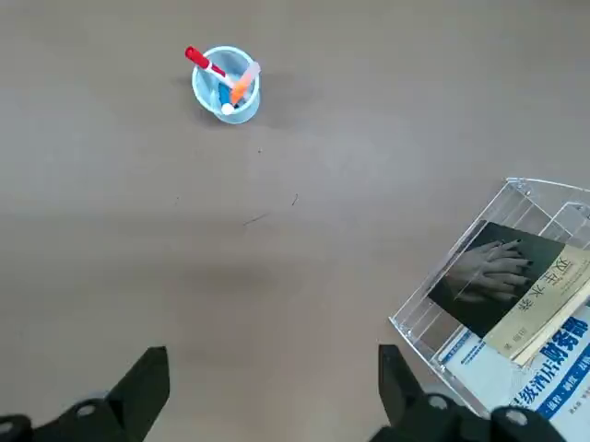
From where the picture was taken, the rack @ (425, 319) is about sixty-two centimetres away.
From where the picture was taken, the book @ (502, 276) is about fifty centimetres away.
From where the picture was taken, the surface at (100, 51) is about fifty-six centimetres away.
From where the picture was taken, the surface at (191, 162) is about fifty-eight centimetres away.
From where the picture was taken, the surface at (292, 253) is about sixty centimetres away.
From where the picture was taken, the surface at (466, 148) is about fifty-nine centimetres away.
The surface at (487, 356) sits forty-eight centimetres from the camera.
